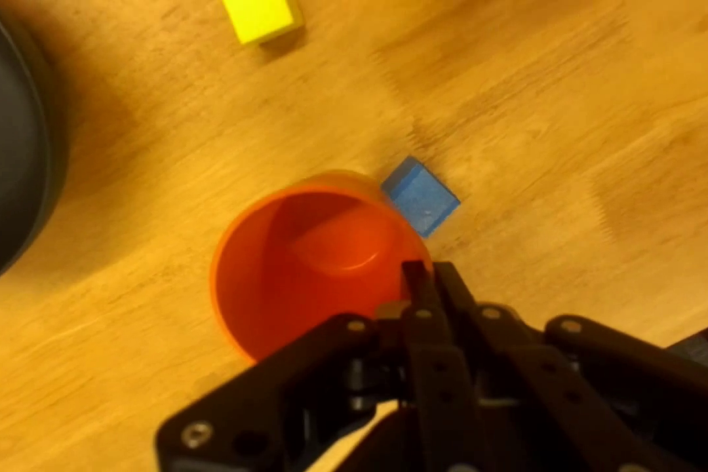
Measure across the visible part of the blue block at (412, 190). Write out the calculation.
Physical span ≈ 4.0 cm
Opposite edges: (393, 171), (443, 221)
Span in pixels = √((443 − 393)² + (221 − 171)²) = 71 px
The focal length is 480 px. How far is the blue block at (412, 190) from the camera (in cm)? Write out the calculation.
Distance = focal length × physical span / span in pixels = 480 × 4.0 / 71 = 27.0 cm
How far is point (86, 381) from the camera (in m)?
0.321
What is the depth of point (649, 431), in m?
0.104
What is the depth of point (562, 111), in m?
0.279
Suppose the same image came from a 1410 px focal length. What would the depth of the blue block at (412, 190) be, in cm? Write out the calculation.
Distance = focal length × physical span / span in pixels = 1410 × 4.0 / 71 = 79.4 cm
